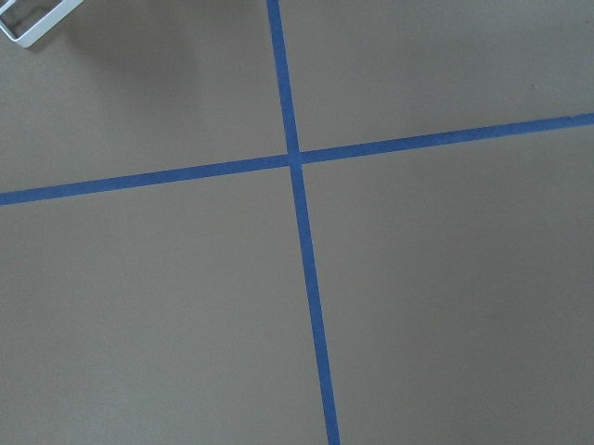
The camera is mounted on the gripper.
Report the depth value at point 590,365. Measure in inches. A rough figure will do. Tell me briefly.

From where the picture was taken, point 590,365 is about 14 in away.

What's the depth to point 471,127, in inches? A rough figure will do. Tell me briefly.

The camera is separated from point 471,127 by 14 in.

Please estimate how far point 213,99 lies from point 377,171. Measure in inches. A rough figure will do. Tell me briefly.

A string stretched from point 213,99 to point 377,171 would measure 6 in.

depth from camera for point 377,171
Measure in inches. A rough figure will do. Tell me briefly.

Point 377,171 lies at roughly 14 in from the camera.

Quick check: how far is point 504,393 from point 44,324, in inches? A rough figure will do. Tell me briefly.

From point 504,393 to point 44,324 it is 15 in.

distance from point 590,365 to point 329,221, in inches? A rough figure will do. Tell me briefly.

The distance from point 590,365 to point 329,221 is 10 in.

